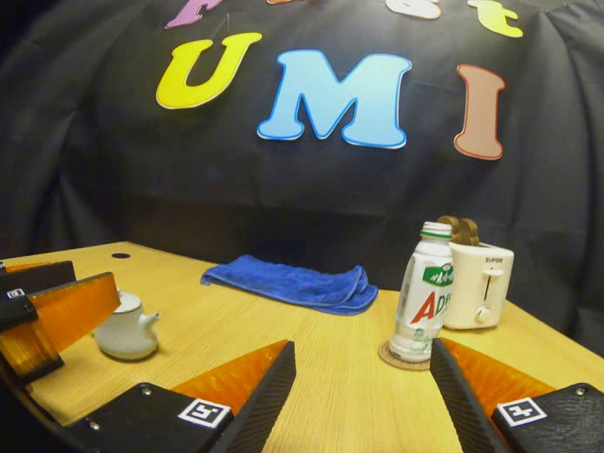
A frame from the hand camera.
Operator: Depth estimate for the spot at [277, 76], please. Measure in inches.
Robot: 24.2 in
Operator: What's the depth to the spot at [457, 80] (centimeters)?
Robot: 55.1 cm
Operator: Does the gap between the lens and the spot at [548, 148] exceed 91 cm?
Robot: no
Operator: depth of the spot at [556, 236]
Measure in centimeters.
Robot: 48.1 cm
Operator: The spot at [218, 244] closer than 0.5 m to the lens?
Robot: no
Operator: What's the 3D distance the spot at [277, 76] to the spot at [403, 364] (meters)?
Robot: 0.736 m
